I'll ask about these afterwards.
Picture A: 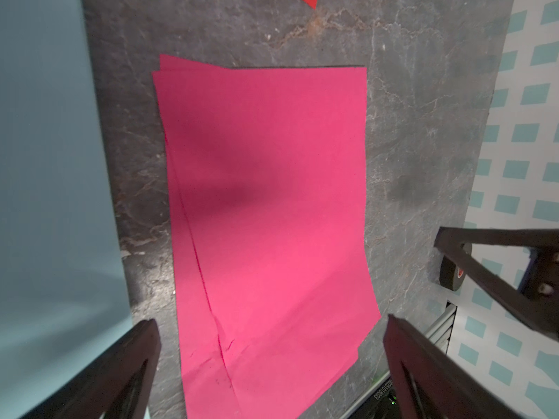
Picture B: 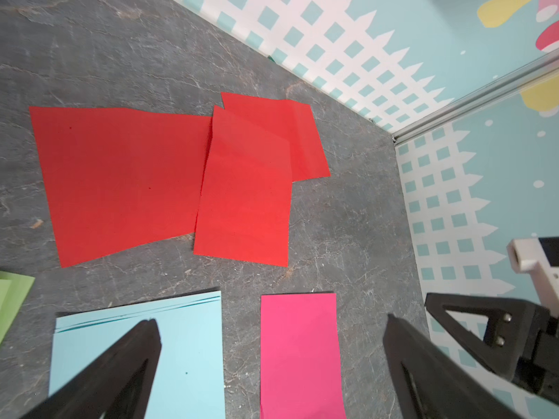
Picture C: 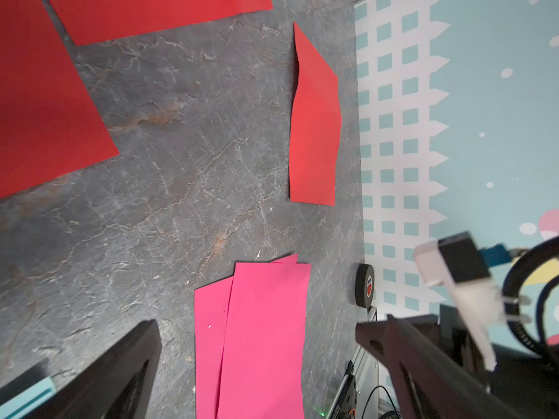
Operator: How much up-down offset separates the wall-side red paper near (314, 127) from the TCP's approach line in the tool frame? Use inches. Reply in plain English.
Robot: In end-effector coordinates, the vertical delta from the gripper's pointing axis to the wall-side red paper near (314, 127) is 1 inch up.
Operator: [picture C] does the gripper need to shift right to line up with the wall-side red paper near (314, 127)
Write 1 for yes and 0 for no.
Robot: 1
